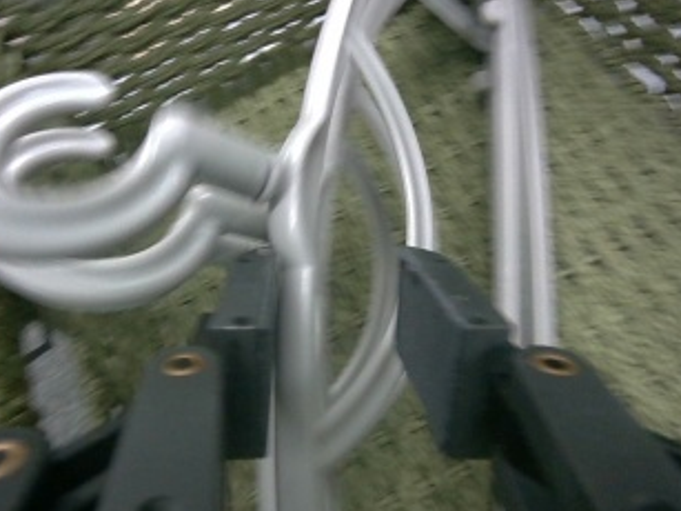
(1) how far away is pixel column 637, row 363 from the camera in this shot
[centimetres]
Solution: 18.8 centimetres
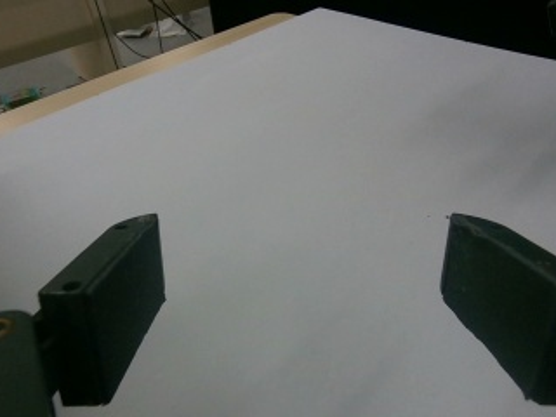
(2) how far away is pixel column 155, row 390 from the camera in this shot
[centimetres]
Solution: 18.7 centimetres
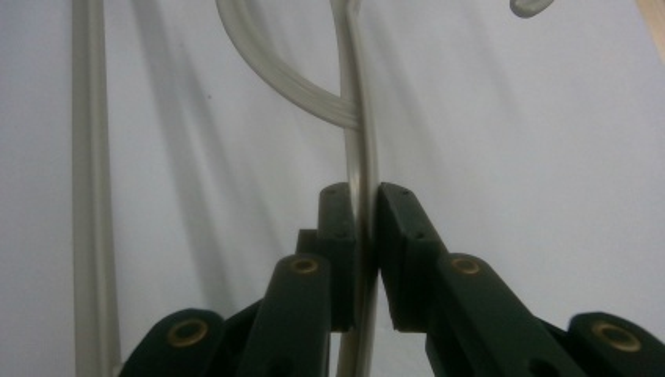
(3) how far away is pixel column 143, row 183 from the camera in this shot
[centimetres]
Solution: 15.4 centimetres
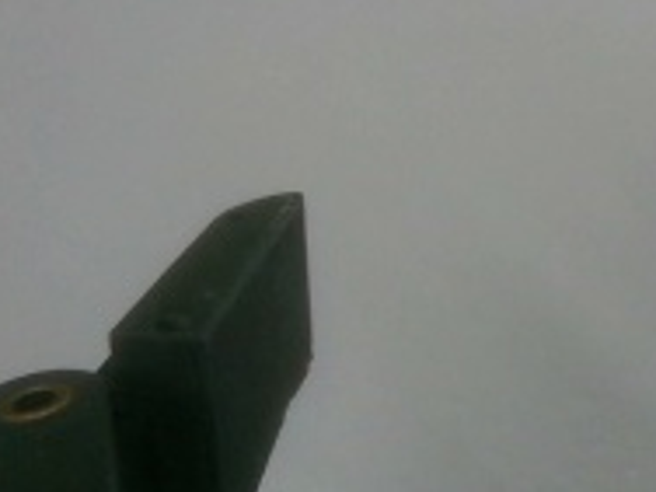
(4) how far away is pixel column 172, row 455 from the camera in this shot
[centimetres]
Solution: 7.5 centimetres
